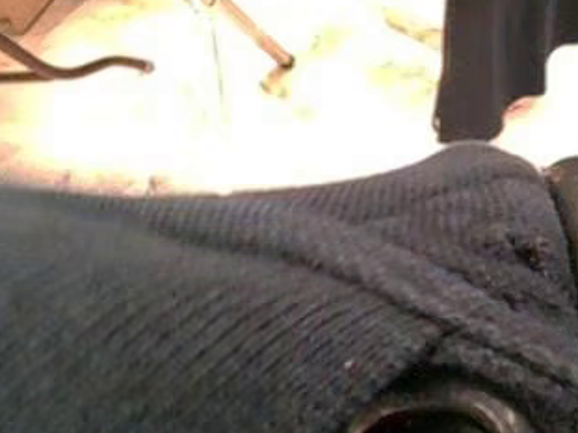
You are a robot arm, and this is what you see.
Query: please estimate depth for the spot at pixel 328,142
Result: 1.199 m
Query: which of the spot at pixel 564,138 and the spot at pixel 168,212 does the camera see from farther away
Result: the spot at pixel 564,138
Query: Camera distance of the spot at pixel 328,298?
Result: 0.062 m
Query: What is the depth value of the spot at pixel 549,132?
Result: 1.090 m
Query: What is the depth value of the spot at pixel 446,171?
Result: 0.071 m
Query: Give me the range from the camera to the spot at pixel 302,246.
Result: 0.064 m
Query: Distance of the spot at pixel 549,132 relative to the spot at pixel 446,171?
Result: 1.095 m
